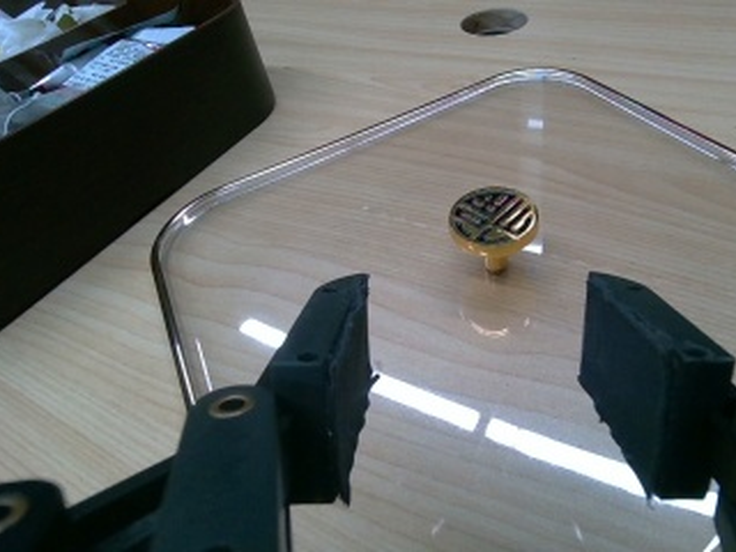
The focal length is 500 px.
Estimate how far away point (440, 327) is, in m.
0.189
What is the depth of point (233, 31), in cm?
27.5
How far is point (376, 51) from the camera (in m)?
0.363
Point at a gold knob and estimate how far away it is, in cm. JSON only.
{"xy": [493, 217], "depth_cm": 18.3}
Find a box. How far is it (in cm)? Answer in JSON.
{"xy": [67, 180], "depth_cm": 22.1}
